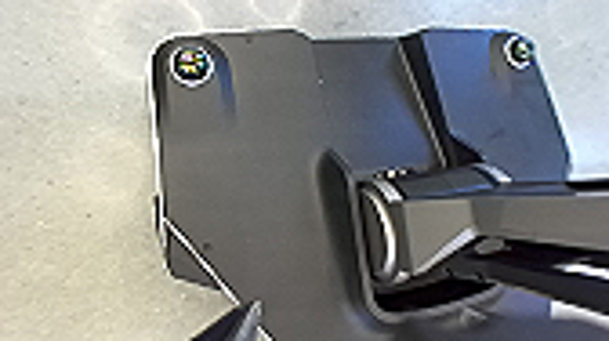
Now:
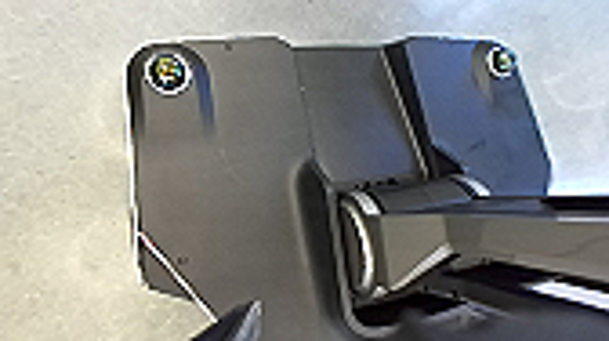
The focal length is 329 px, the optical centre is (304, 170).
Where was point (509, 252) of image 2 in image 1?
[537, 232]
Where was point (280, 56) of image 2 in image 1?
[299, 48]
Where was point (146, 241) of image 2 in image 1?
[172, 226]
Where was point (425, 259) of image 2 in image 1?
[451, 241]
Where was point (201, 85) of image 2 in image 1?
[223, 77]
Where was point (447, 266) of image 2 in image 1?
[472, 250]
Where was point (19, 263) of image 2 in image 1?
[46, 254]
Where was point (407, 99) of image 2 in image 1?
[425, 93]
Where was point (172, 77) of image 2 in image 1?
[195, 70]
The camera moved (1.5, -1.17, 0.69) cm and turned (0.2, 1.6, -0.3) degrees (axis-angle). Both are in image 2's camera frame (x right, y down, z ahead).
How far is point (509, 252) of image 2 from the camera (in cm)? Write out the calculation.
Match in image 1: (537, 232)
Lens distortion: small
Without the rotation = (537, 232) rotated by (-0.2, -1.6, 0.3) degrees = (523, 233)
Disparity in y = 233 - 252 = -19 px
Pixels from centre = 233 - 170 = 63 px
Depth = (focal length · move down - pixels from centre · move ahead) / disparity = (329 · (-1.17) - 63 · 0.69) / (-19) = (-384.93 - 43.47) / (-19) = -428.4 / (-19) = 22.5 cm
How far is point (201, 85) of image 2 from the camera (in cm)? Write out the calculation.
Match in image 1: (223, 77)
Lens distortion: small
Without the rotation = (223, 77) rotated by (-0.2, -1.6, 0.3) degrees = (214, 77)
Disparity in x = 214 - 201 = 13 px
Pixels from centre = 214 - 304 = -90 px
Depth = (focal length · move right - pixels from centre · move ahead) / disparity = (329 · 1.5 - (-90) · 0.69) / 13 = (493.5 - (-62.1)) / 13 = 555.6 / 13 = 42.7 cm
